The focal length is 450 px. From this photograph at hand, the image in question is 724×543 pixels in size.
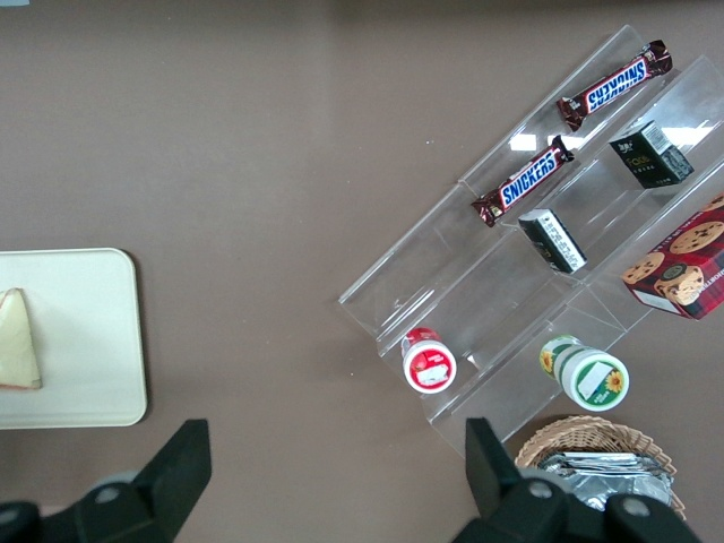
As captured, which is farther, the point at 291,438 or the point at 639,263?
the point at 291,438

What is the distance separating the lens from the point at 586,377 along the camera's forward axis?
1.248 ft

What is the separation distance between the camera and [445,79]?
586mm

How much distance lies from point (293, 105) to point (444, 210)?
0.242 meters

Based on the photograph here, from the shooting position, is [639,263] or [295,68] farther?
[295,68]

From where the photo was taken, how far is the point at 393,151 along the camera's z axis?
59.5 cm

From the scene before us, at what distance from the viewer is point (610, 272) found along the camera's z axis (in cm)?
47.9

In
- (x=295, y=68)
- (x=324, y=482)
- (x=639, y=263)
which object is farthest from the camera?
(x=324, y=482)

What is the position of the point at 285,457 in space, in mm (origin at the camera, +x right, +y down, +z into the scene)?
(-119, 270, 641)

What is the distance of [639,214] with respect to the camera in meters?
0.581

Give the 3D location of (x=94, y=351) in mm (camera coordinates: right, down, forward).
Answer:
(-382, 116, 629)

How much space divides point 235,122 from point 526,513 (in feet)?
1.947

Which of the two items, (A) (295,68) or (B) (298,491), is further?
(B) (298,491)

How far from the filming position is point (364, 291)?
61.2cm

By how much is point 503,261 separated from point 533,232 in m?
0.133

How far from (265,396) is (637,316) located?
47.8 centimetres

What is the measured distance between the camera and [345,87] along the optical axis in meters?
0.586

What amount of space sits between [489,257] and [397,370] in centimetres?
19.6

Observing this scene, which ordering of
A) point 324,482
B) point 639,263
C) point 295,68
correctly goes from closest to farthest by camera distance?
1. point 639,263
2. point 295,68
3. point 324,482

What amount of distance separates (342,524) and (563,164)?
57.4cm

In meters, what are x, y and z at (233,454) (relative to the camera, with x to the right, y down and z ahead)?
(-0.192, 0.265, 0.641)

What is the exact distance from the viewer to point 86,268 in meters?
0.617

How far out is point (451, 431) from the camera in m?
0.626
